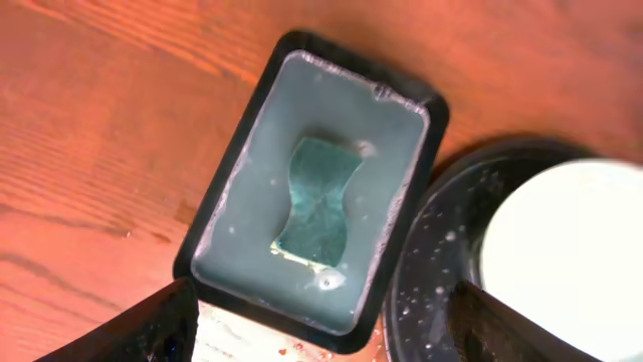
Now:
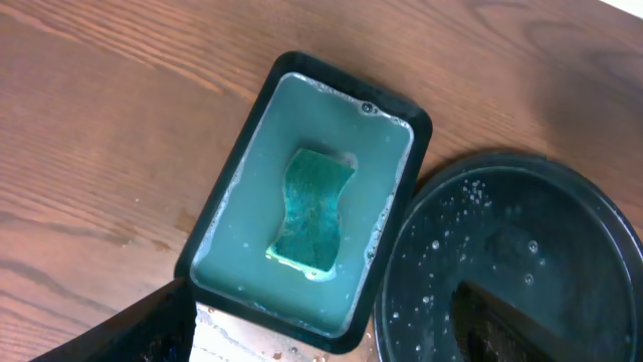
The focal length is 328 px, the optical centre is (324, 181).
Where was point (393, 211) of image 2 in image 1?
[405, 204]
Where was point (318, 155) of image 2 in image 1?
[325, 143]
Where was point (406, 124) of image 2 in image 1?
[420, 110]
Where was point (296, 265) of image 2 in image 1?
[302, 261]
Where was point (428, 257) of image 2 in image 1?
[442, 252]
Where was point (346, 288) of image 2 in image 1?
[354, 283]
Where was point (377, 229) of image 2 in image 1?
[387, 223]
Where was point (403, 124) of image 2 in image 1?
[416, 110]
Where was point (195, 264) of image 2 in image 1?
[196, 259]
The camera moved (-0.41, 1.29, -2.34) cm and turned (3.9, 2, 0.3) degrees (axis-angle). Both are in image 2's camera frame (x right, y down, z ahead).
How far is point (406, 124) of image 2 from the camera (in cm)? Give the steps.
Match in image 1: (420, 110)
Lens distortion: small
With the camera's turn undone = (420, 110) rotated by (-3.9, -2, -0.3) degrees = (406, 133)
Shift in y = 133 - 124 = 9 px, too small to triangulate
Estimated depth: about 39.4 cm
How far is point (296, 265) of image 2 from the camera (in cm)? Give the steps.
Match in image 1: (302, 261)
Lens distortion: small
With the camera's turn undone = (302, 261) rotated by (-3.9, -2, -0.3) degrees = (290, 286)
Shift in y = 286 - 265 = 21 px
Pixels from centre = 286 - 181 = 105 px
Depth = (focal length * move down - pixels from centre * move ahead) / shift = (328 * 1.29 - 105 * (-2.34)) / 21 = (423.12 - (-245.7)) / 21 = 668.82 / 21 = 31.8 cm
